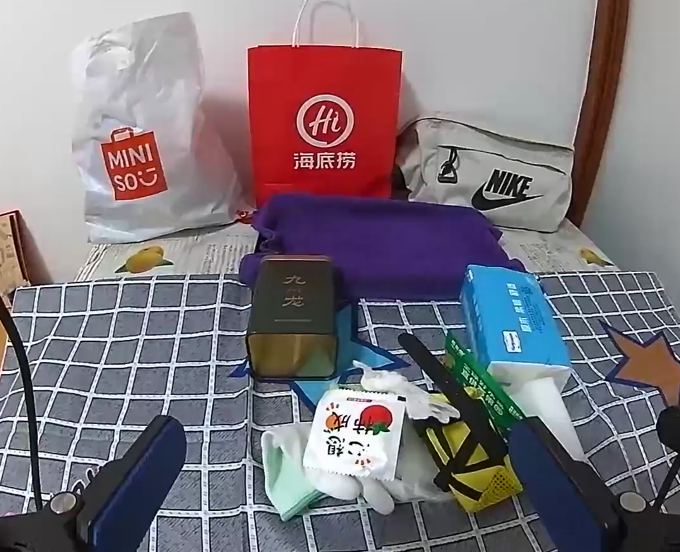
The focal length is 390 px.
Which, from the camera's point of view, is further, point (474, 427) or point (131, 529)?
point (474, 427)

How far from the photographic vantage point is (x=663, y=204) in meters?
0.57

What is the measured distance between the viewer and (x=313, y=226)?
1.955ft

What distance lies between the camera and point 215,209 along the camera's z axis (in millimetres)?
564

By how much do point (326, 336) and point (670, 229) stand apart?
727mm

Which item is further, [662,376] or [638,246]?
[638,246]

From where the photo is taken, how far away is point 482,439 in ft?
0.89

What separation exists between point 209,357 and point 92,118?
14.20 inches

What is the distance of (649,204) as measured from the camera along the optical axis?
24.15 inches

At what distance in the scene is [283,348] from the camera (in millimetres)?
334

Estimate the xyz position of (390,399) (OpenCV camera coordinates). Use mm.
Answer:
(36, 88, 266)

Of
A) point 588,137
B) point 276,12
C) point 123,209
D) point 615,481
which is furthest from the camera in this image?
point 588,137

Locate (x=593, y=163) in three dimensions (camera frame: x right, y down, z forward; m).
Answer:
(0.594, -0.282, 0.750)

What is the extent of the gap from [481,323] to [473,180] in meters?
0.34

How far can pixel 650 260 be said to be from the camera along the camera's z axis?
24.48 inches

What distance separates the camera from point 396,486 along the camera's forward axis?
242 millimetres

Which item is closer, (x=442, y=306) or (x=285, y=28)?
(x=442, y=306)

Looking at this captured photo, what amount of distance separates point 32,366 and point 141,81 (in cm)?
36.7

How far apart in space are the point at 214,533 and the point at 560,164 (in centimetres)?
77.3

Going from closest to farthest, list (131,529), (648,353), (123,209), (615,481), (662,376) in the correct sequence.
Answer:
(131,529)
(615,481)
(662,376)
(648,353)
(123,209)

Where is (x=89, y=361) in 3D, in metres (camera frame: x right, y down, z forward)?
(-0.273, 0.087, 0.351)

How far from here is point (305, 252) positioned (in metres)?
0.53

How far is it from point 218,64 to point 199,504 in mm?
654
